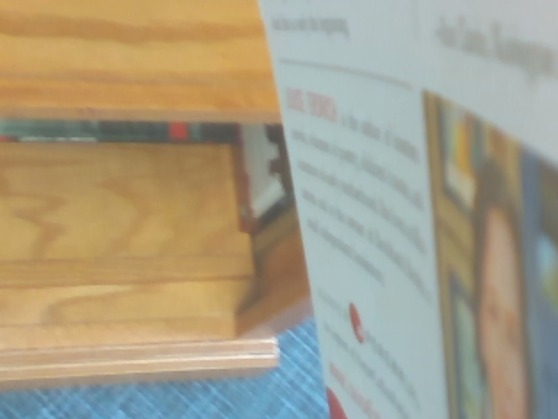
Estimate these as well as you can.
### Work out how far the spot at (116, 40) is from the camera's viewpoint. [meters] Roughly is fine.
0.58 meters

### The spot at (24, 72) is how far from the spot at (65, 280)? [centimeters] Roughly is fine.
39 centimeters

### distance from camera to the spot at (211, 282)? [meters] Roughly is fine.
0.98 meters

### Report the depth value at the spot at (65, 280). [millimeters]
919 millimeters

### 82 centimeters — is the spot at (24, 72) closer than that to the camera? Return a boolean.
true

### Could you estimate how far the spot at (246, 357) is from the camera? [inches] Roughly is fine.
40 inches

